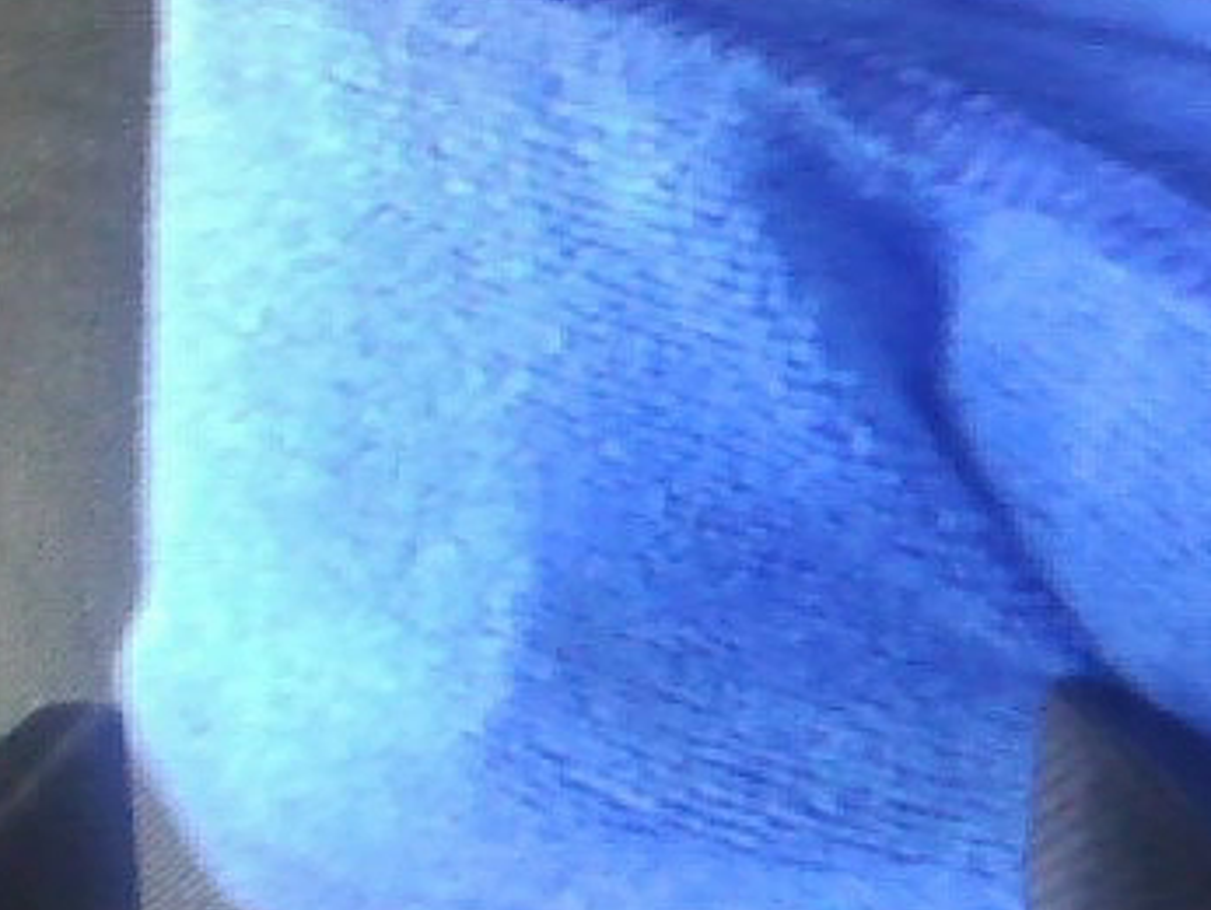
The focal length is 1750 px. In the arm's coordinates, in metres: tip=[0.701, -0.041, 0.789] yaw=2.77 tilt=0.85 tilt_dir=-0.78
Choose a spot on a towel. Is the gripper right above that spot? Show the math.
Towel: pixel (610, 460)
Going straight down, the gripper lands at: (722, 771)
Error right in the image ≈ -0.007 m
Error up in the image ≈ 0.024 m
Image right, in the arm's axes = (cos(yaw), sin(yaw)) = (cos(2.77), sin(2.77)) = (-0.932, 0.363)
Image up, in the arm's axes = (-sin(yaw), cos(yaw)) = (-0.363, -0.932)
Move = error right × image right + error up × image up = -0.007 × (-0.932, 0.363) + 0.024 × (-0.363, -0.932) = (-0.002, -0.025) m
New position = tip + move = (0.701, -0.041) + (-0.002, -0.025) = (0.699, -0.066) m
Length of the move = √((-0.002)² + (-0.025)²) = 0.025 m
Lined up (within 0.02 m)? 0.025 ≥ 0.02, so no
